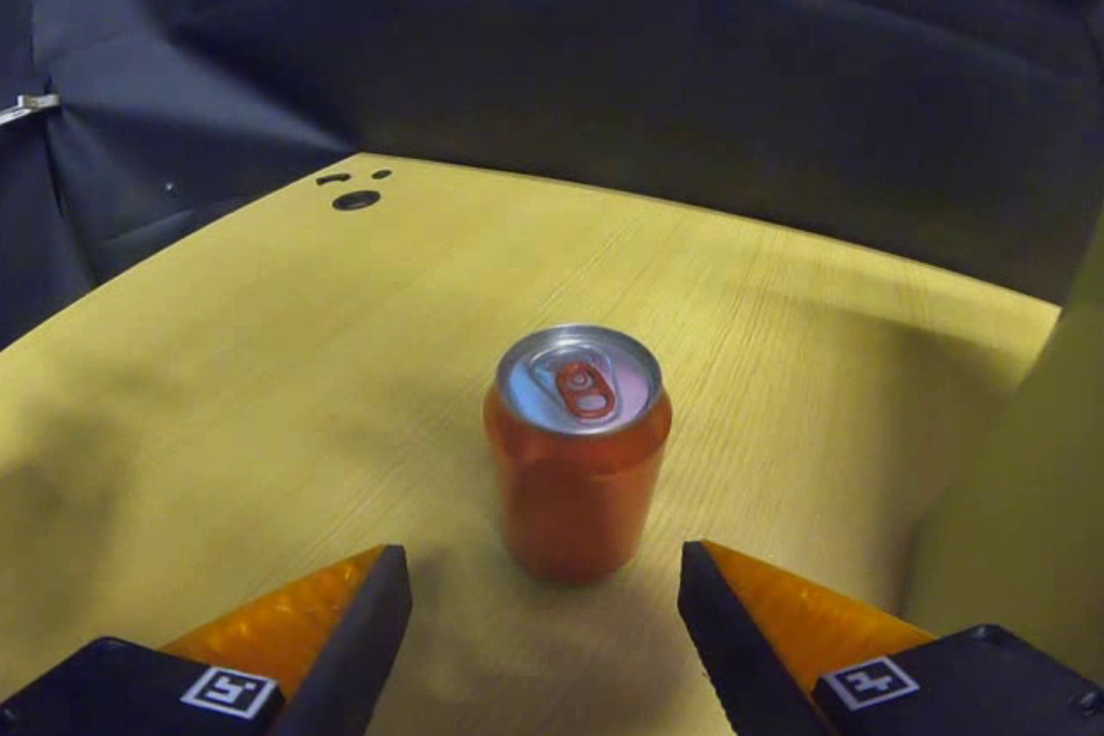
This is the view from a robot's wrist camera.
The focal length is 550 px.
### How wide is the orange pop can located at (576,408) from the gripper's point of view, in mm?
56mm wide.

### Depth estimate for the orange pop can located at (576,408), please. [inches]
It's roughly 6.3in from the lens.

